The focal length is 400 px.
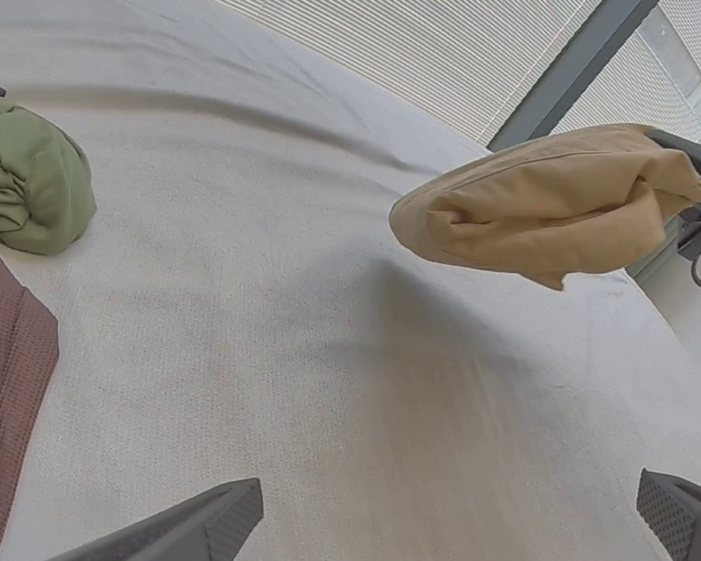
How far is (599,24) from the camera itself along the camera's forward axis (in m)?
1.060

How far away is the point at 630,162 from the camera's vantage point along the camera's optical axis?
0.195m

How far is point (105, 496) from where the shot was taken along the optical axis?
0.558ft

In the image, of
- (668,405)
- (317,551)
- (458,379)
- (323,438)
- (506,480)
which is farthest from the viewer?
(668,405)

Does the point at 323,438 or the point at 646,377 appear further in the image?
the point at 646,377

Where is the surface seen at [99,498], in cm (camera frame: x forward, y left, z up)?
(16.8, 12.3, -10.0)

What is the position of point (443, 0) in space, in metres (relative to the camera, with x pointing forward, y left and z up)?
(1.050, -0.245, 0.850)

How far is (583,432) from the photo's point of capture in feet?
1.217

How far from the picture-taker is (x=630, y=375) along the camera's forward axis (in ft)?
1.763

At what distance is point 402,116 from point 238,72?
0.466 metres

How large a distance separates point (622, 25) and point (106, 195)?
4.885ft

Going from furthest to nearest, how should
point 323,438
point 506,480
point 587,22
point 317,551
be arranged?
point 587,22 > point 506,480 > point 323,438 > point 317,551

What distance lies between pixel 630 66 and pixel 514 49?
0.446 meters

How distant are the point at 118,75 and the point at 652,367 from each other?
3.127ft

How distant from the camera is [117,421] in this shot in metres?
0.198

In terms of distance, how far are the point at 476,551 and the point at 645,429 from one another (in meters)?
0.373

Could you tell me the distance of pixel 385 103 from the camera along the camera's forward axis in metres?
0.954

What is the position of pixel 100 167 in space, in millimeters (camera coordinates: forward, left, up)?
(313, 210, 91)

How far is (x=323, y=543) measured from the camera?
19.9 cm

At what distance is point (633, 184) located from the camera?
199 mm

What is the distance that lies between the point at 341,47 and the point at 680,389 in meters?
1.261

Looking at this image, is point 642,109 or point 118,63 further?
point 642,109
